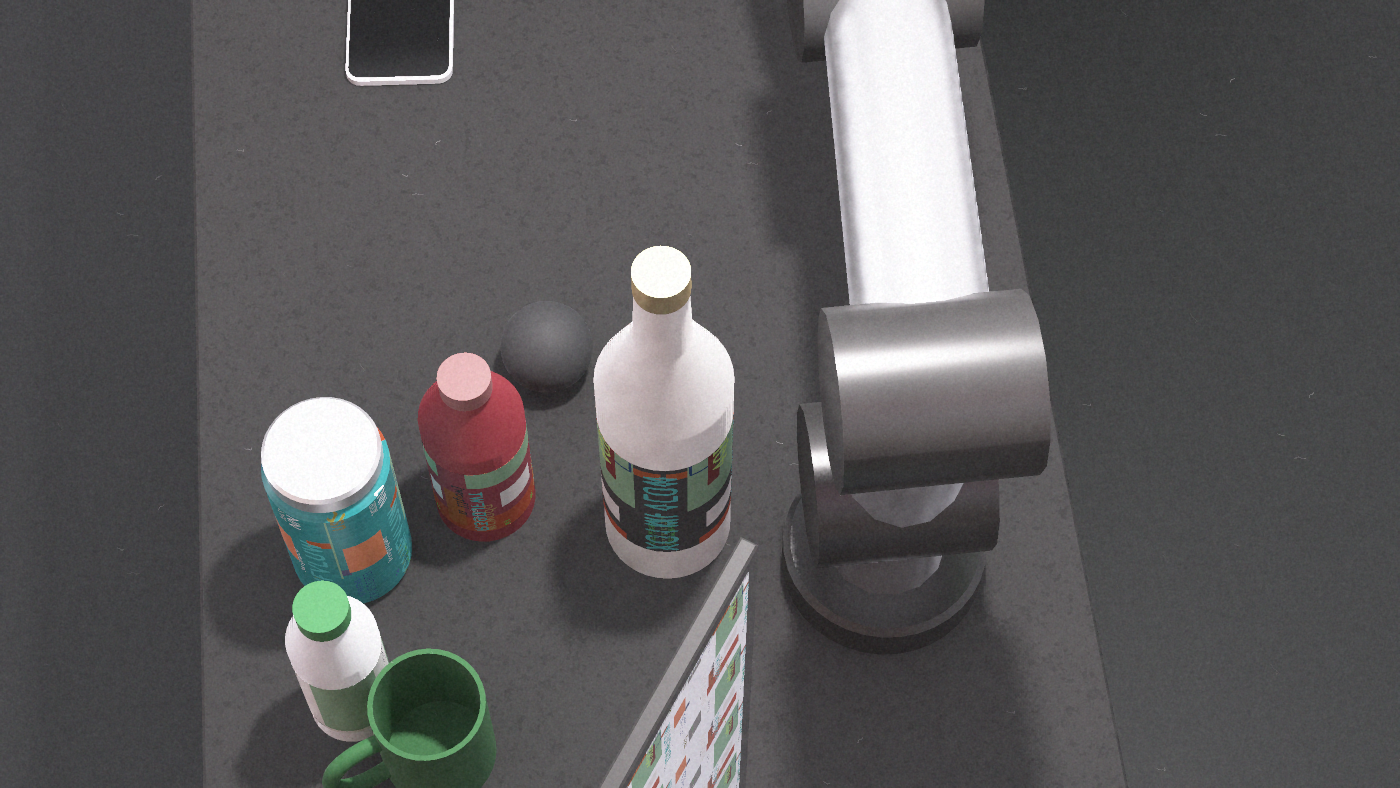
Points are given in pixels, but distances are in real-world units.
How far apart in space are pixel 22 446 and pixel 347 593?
0.90 m

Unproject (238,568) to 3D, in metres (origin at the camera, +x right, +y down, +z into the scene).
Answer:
(-0.277, 0.105, 1.471)

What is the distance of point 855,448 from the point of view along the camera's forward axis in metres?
1.16

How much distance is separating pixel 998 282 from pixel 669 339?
1.235 ft

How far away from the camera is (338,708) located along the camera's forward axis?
1370mm

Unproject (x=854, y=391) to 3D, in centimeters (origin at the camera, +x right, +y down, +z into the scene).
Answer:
(7.3, -0.1, 115.2)

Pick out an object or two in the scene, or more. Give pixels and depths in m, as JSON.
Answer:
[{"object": "jar", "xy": [336, 497], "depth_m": 1.333}, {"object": "mug", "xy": [423, 722], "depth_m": 1.422}]

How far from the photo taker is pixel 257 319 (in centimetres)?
154.9

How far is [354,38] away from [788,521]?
46.3 cm

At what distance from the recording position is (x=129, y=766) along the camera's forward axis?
2096 mm

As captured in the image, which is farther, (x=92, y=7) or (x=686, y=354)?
(x=92, y=7)

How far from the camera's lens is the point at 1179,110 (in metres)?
2.40

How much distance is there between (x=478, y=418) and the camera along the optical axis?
4.483 ft

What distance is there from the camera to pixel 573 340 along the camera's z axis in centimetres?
148.6

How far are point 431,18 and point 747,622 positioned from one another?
736 millimetres

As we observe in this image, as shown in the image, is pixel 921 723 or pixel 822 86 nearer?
pixel 921 723

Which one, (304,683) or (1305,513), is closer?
(304,683)

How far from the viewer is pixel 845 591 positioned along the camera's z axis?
1426mm
